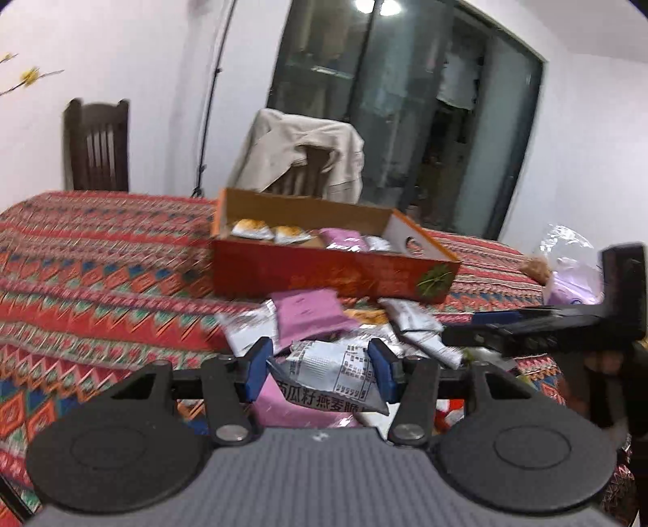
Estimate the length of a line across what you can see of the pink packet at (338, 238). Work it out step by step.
True span ≈ 7.4 cm
Opposite edges: (322, 237), (365, 242)
Apparent span = √((365 − 322)² + (242 − 237)²) = 43 px
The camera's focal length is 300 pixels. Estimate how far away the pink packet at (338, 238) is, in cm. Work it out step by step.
Distance from the camera = focal length × true span / apparent span = 300 × 7.4 / 43 = 51.6 cm
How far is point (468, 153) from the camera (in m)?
2.15
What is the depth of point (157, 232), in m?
0.42
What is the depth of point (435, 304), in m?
0.41
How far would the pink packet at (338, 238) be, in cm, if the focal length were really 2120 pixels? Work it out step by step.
Distance from the camera = focal length × true span / apparent span = 2120 × 7.4 / 43 = 364.8 cm
